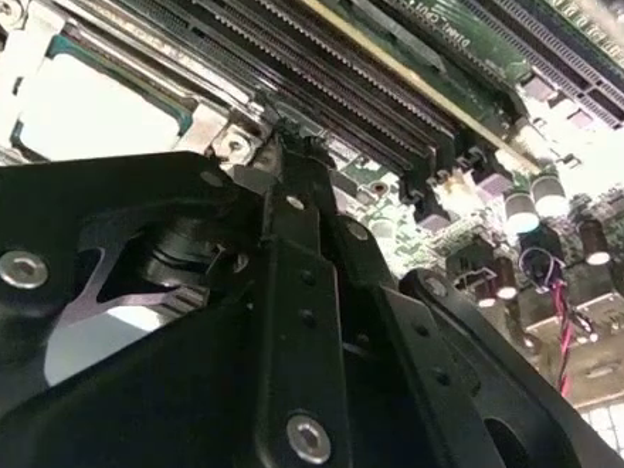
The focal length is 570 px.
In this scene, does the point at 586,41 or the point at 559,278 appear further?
the point at 559,278

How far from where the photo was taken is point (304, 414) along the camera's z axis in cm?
6.7

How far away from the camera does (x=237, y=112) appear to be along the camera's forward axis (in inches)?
6.00

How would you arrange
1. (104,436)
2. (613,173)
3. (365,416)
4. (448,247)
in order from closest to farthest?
(104,436)
(365,416)
(613,173)
(448,247)

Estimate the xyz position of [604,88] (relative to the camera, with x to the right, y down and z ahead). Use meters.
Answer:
(0.064, -0.032, 0.128)

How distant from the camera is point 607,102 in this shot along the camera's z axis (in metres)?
0.133

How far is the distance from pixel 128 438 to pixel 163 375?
1.0 cm

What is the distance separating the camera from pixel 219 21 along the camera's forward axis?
13.2 centimetres

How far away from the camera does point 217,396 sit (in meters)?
0.071

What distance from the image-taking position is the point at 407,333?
0.302 feet

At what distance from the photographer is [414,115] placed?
148 millimetres

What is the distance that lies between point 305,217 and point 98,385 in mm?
63

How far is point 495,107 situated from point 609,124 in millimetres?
25

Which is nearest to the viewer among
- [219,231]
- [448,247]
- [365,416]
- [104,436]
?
[104,436]

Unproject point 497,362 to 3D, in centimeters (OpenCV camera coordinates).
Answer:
(3.3, 2.3, 10.6)

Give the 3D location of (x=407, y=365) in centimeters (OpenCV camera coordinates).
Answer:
(1.4, 1.9, 8.6)

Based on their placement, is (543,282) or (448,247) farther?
(448,247)

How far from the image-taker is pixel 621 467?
93mm

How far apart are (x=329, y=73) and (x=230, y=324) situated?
79 millimetres

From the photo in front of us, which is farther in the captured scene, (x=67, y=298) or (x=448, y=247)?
(x=448, y=247)

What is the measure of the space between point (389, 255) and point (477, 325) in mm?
87

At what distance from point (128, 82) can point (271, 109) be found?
0.129 feet

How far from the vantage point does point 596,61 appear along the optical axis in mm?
125
